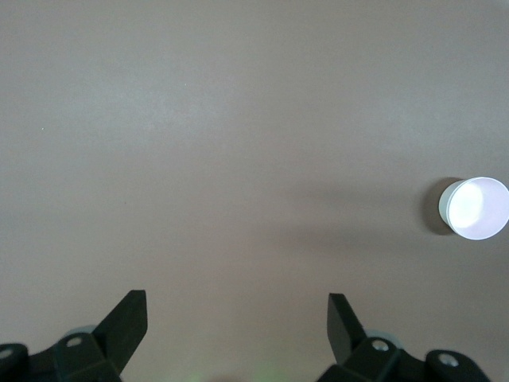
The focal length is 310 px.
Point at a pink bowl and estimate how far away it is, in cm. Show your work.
Pixel: (475, 208)
Edges: (473, 177), (473, 239)
Apparent span = 239 − 177 = 62 px
Actual span ≈ 11.6 cm
Depth = focal length × actual span ÷ apparent span = 310 × 11.6 ÷ 62 = 58.0 cm
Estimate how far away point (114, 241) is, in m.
0.624
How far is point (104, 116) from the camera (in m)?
0.585
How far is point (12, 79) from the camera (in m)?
0.572
